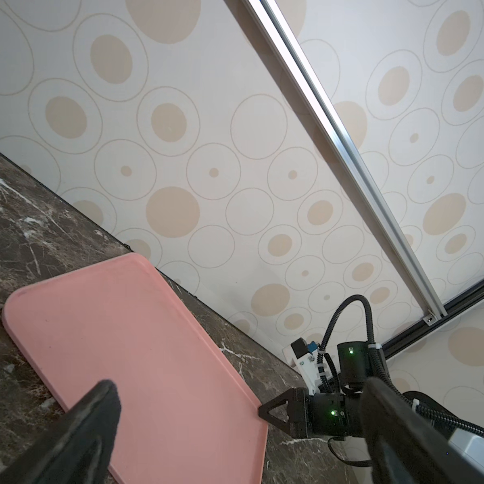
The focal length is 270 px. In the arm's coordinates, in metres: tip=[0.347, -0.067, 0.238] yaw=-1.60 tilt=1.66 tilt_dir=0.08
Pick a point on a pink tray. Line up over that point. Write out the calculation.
Pink tray: at (97, 323)
Going straight down, the gripper lands: below the image
Error right in the image ≈ -0.019 m
Error up in the image ≈ 0.228 m
Image right, in the arm's axes = (cos(yaw), sin(yaw)) = (cos(-1.60), sin(-1.60)) = (-0.029, -1.000)
Image up, in the arm's axes = (-sin(yaw), cos(yaw)) = (1.000, -0.029)
Move = error right × image right + error up × image up = -0.019 × (-0.029, -1.000) + 0.228 × (1.000, -0.029) = (0.229, 0.012) m
Goal = tip + move = (0.347, -0.067) + (0.229, 0.012) = (0.576, -0.055) m
Length of the move = √(0.229² + 0.012²) = 0.229 m
Lined up already (within 0.02 m)? 0.229 ≥ 0.02, so no
